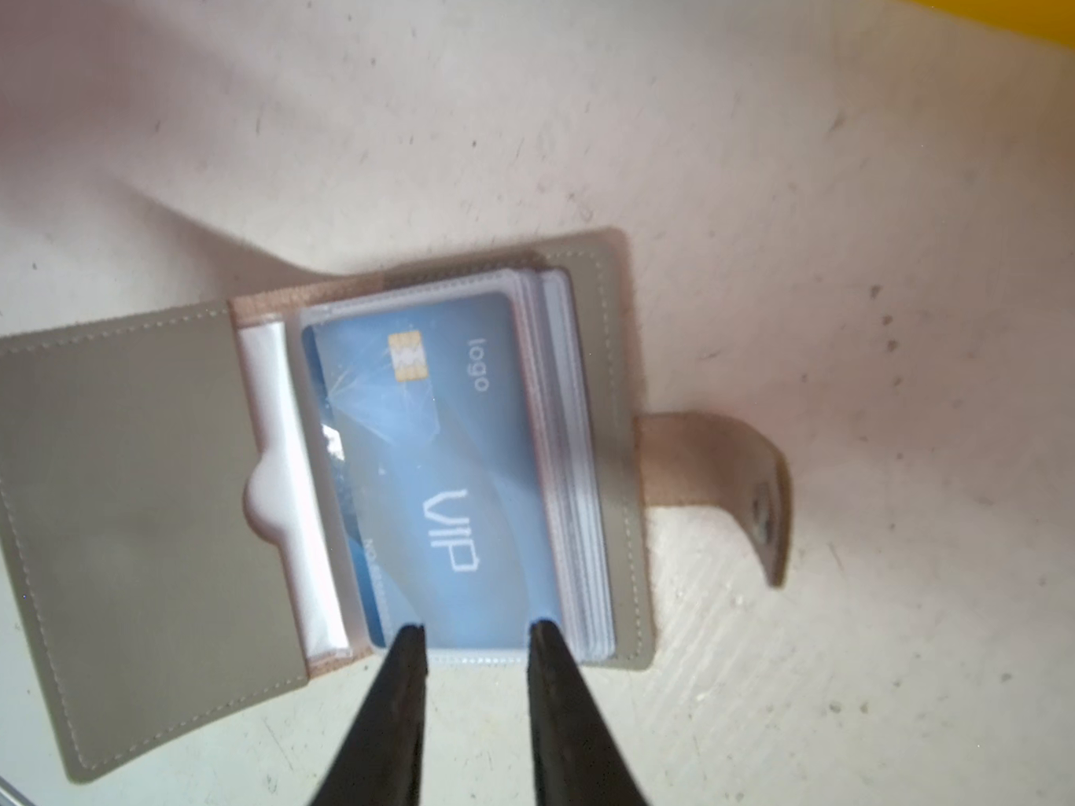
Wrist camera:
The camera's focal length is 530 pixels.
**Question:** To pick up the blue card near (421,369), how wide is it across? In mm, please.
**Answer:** About 55 mm

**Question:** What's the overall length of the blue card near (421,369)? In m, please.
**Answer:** About 0.090 m

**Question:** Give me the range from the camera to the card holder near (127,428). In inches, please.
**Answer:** About 5.1 in

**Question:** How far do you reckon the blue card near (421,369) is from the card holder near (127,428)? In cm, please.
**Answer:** About 7.3 cm

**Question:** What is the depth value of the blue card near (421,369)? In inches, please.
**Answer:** About 5.1 in

